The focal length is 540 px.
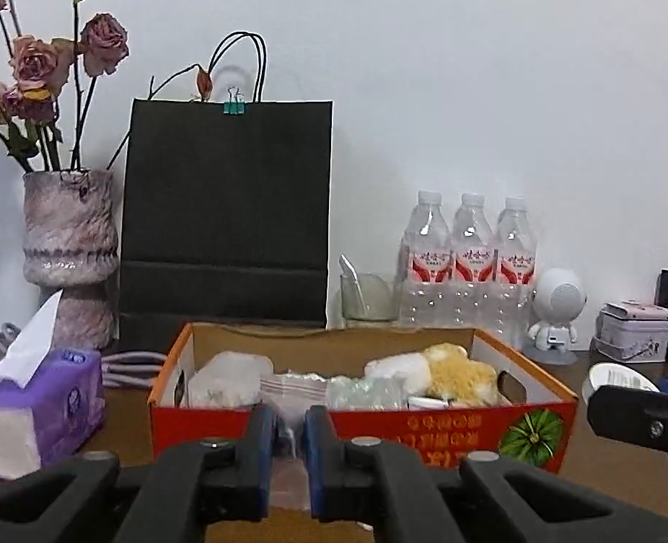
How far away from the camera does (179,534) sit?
0.065 m

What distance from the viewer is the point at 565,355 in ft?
2.377

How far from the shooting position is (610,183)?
75.9 cm

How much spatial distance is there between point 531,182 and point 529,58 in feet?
0.613

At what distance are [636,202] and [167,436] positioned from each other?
76.8cm

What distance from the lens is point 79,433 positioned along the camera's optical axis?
0.397m

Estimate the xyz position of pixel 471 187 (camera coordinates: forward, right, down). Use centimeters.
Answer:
(74.9, 19.7, -12.1)

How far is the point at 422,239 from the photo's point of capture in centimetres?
71.8

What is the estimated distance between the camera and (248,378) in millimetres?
517

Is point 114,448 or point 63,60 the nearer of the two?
point 114,448

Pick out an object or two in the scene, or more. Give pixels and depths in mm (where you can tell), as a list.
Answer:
- red cardboard box [539,428]: 384 mm
- small clear packet [288,402]
- plush toy [459,374]: 516 mm
- purple tissue box [23,416]: 319 mm

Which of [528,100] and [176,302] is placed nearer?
[176,302]

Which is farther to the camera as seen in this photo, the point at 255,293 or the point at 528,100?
the point at 528,100

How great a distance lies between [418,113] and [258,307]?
13.77 inches

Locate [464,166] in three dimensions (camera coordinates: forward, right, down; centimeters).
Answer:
(74.4, 18.6, -15.0)

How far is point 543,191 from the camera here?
755 millimetres

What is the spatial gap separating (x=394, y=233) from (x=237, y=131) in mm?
263

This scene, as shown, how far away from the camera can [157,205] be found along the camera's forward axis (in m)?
0.614
